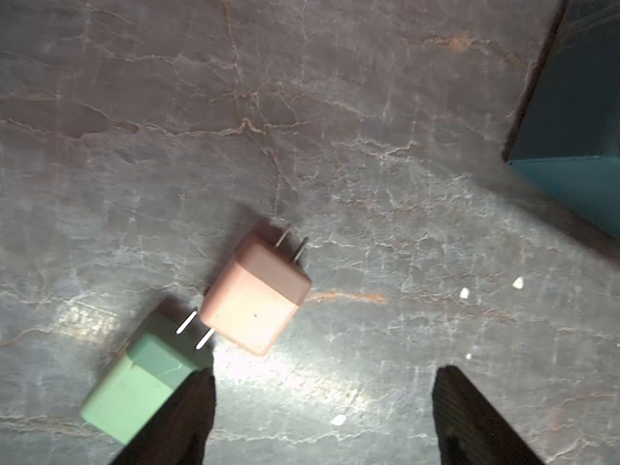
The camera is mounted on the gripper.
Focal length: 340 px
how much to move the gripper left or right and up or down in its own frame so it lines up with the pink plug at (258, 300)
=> Left 33 millimeters, down 35 millimeters.
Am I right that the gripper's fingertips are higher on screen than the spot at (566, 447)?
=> Yes.
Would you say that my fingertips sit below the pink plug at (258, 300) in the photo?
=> Yes.
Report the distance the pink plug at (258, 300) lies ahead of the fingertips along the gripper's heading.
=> 68 millimeters.
